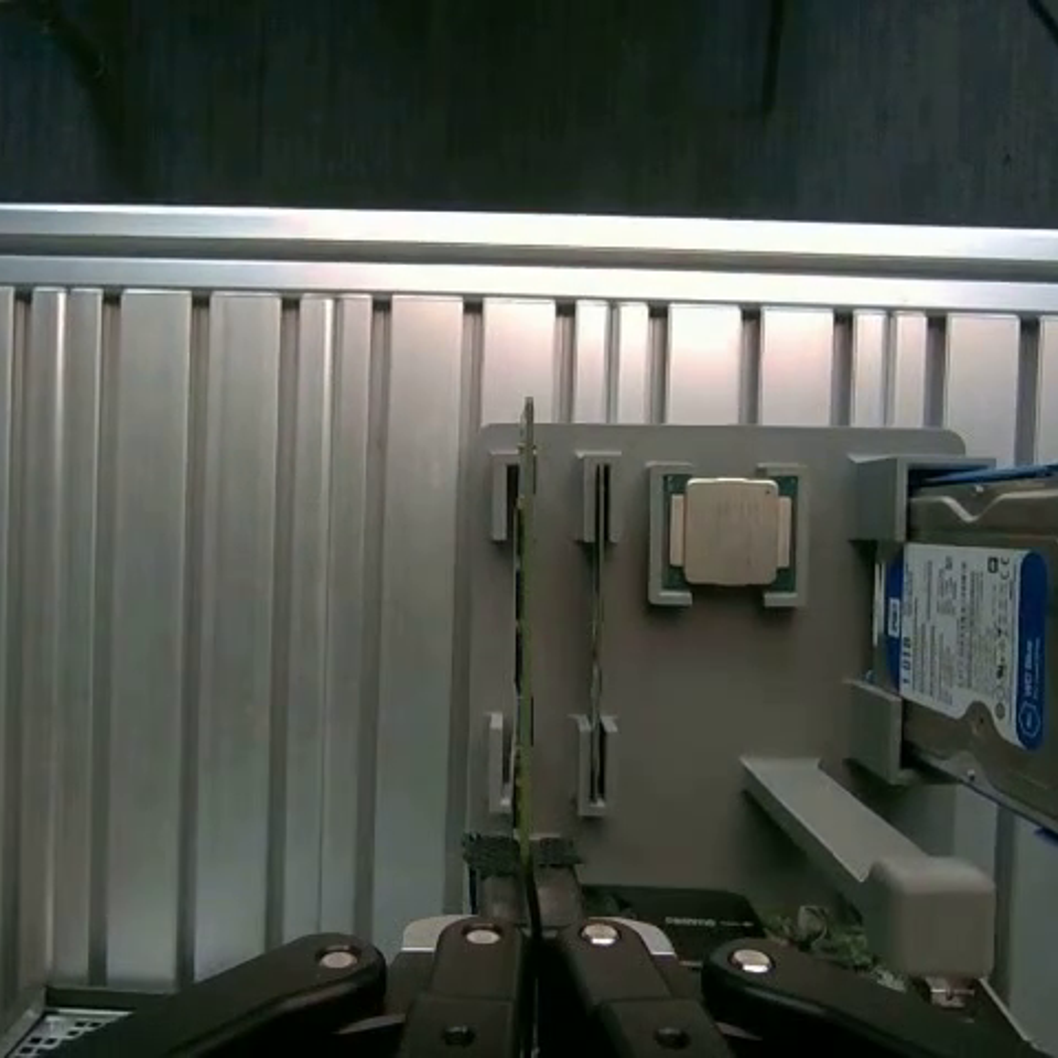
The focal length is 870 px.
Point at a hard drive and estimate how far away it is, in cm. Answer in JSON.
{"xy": [1010, 662], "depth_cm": 26.4}
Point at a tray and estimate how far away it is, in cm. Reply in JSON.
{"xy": [702, 728], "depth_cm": 36.9}
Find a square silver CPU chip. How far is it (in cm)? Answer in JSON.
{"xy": [730, 532], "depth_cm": 35.3}
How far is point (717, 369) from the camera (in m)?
0.374
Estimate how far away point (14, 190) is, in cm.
122.5
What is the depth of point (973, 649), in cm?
28.5
